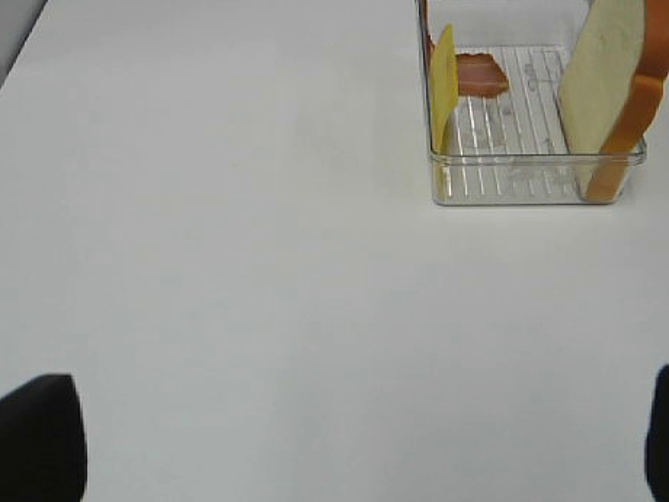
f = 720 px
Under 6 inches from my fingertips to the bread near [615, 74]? Nope.
